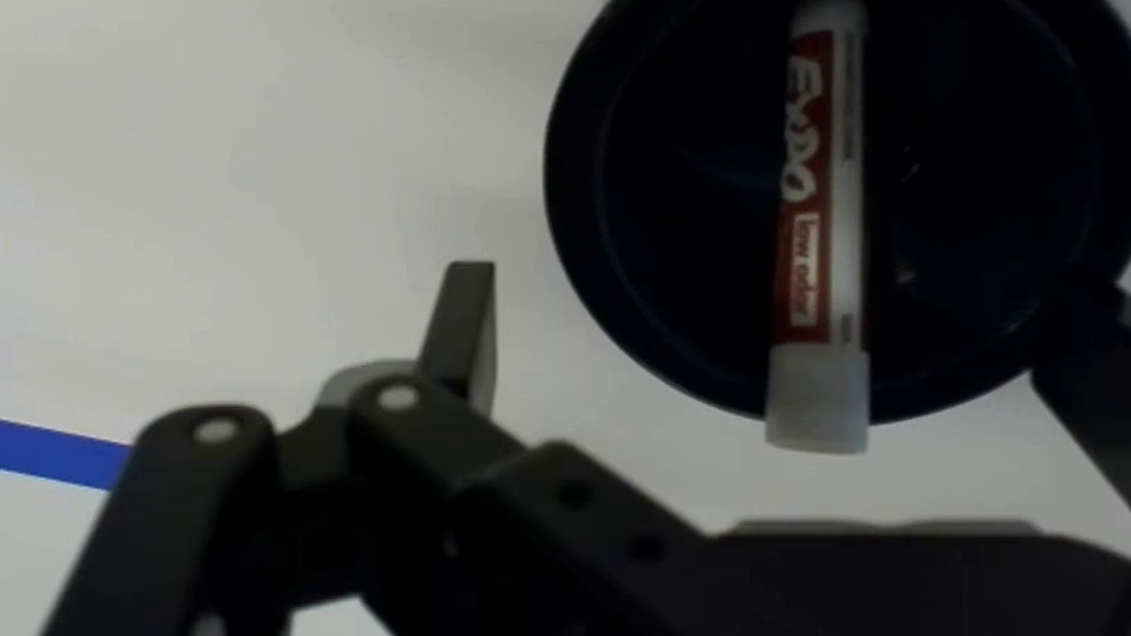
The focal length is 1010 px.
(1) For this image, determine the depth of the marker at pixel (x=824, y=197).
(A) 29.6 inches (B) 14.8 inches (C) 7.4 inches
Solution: C
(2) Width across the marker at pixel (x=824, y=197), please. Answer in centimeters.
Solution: 1.5 centimeters
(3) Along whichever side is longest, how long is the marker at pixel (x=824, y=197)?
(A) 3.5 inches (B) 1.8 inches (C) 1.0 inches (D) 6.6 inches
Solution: A
